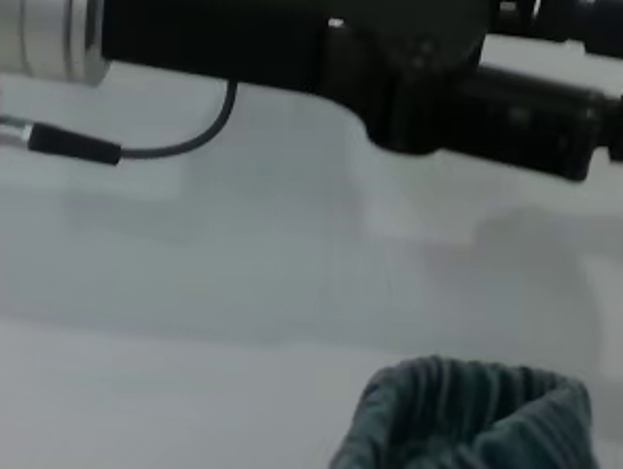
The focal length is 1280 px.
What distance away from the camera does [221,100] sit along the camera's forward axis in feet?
1.538

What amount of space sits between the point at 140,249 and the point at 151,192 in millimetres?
25

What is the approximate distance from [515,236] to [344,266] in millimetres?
60

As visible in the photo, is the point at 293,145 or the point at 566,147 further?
the point at 293,145

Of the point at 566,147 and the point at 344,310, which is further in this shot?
the point at 344,310

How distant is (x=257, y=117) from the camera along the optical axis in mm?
464

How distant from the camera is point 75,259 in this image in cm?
41.6

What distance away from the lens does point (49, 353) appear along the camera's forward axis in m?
0.391

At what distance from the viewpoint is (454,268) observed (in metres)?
0.420

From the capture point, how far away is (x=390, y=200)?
43.9 centimetres

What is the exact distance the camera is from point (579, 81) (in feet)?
1.586

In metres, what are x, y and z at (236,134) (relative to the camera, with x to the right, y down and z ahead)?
(-0.027, -0.035, 0.457)

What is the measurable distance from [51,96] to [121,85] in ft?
0.081

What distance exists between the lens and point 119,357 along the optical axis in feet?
1.283

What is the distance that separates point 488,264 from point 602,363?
51 mm

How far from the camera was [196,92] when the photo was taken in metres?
0.471

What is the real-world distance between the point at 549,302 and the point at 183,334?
0.383 ft

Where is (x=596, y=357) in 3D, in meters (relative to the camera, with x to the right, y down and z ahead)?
(0.089, 0.038, 0.399)

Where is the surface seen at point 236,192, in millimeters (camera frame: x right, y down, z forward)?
(-26, -14, 438)
